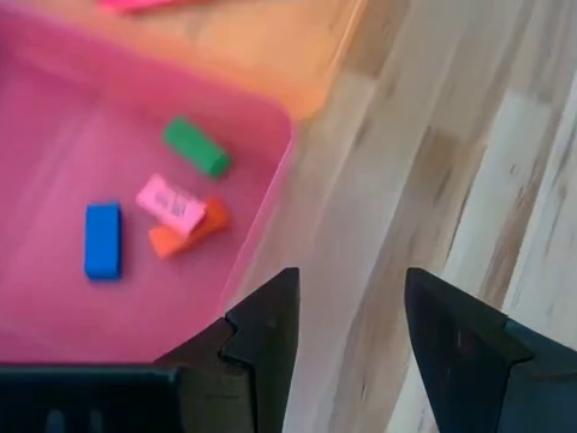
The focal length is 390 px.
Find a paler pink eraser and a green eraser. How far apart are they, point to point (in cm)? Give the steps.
Paler pink eraser: pixel (165, 200), depth ≈ 24.7 cm
Green eraser: pixel (185, 137), depth ≈ 26.0 cm
Offset in the image plane ≈ 4.3 cm
Depth offset = 26.0 − 24.7 = 1.3 cm
Total distance = √(offset in the image plane² + depth offset²) = √(4.3² + 1.3²) = 4.5 cm
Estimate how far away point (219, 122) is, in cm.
26.1
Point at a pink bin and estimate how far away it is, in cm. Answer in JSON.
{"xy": [60, 107], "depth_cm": 26.9}
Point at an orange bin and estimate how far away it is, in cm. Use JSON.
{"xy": [268, 43], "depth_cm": 28.0}
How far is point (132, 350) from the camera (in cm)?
24.5
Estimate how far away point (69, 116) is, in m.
0.269
